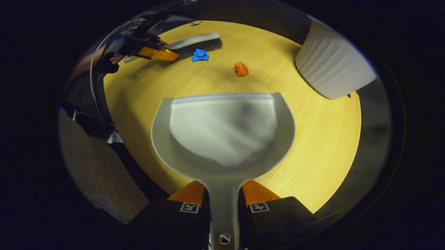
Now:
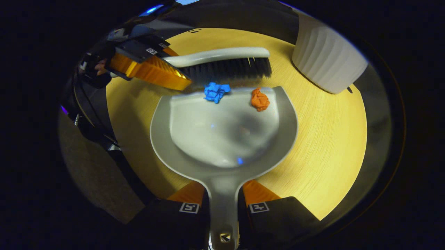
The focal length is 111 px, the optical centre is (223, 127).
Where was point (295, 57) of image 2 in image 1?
[299, 59]
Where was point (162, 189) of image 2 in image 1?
[166, 184]
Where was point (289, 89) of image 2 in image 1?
[288, 94]
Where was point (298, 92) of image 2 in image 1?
[297, 96]
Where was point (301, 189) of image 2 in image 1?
[291, 186]
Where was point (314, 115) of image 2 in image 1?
[309, 119]
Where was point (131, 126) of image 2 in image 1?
[133, 123]
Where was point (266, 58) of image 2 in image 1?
moved
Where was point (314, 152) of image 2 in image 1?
[305, 154]
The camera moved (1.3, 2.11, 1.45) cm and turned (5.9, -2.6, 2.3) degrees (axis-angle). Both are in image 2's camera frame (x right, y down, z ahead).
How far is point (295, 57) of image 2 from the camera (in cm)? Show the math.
In image 1: (299, 59)
Lens distortion: too large to triangulate
Depth ~ 19.5 cm
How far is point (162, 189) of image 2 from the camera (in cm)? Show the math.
In image 1: (166, 184)
Lens distortion: too large to triangulate
Depth ~ 15.7 cm
